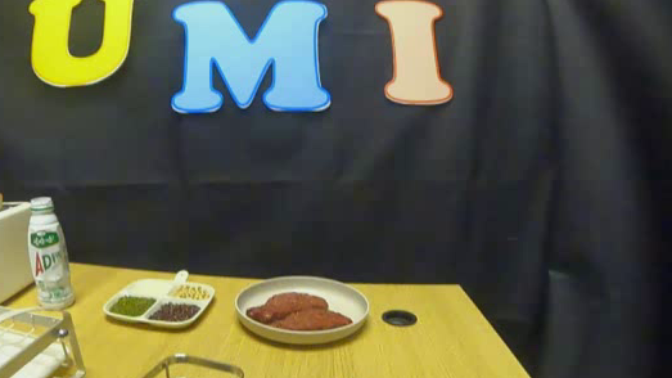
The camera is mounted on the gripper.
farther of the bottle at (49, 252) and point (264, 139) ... point (264, 139)
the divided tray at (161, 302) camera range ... 59.5 centimetres
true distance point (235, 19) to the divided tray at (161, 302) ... 70.1 centimetres
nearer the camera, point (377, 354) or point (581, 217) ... point (377, 354)
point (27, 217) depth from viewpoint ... 60.0 centimetres
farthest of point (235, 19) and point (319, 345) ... point (235, 19)
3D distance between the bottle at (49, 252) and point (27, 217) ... 14.6 centimetres
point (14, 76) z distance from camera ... 76.3 centimetres
